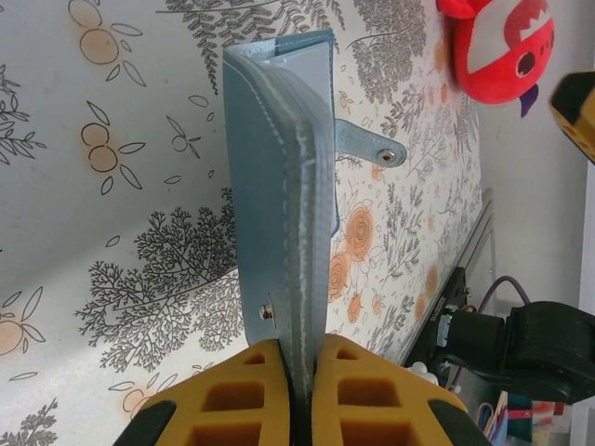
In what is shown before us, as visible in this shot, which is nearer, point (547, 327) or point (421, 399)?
point (421, 399)

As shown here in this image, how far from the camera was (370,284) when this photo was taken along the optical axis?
0.287 m

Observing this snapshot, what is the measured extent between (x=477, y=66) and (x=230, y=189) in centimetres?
34.1

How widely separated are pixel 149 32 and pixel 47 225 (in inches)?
3.07

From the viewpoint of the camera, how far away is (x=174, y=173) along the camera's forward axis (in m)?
0.146

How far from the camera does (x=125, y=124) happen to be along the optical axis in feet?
0.424

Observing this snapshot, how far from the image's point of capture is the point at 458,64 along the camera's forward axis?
1.309 ft

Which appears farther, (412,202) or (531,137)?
(531,137)

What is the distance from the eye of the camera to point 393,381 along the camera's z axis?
2.71 inches

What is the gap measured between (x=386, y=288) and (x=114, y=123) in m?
0.250

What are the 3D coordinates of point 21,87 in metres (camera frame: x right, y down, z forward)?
(-0.079, -0.039, 0.105)

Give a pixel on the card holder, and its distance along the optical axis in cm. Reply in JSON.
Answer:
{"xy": [284, 186], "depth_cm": 6.1}

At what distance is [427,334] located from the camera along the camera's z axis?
0.387m

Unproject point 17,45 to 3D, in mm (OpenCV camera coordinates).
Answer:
(-79, -51, 104)

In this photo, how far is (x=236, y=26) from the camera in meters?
0.167

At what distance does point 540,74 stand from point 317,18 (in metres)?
0.313

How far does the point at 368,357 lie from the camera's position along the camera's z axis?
0.080m

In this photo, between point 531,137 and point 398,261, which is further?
point 531,137
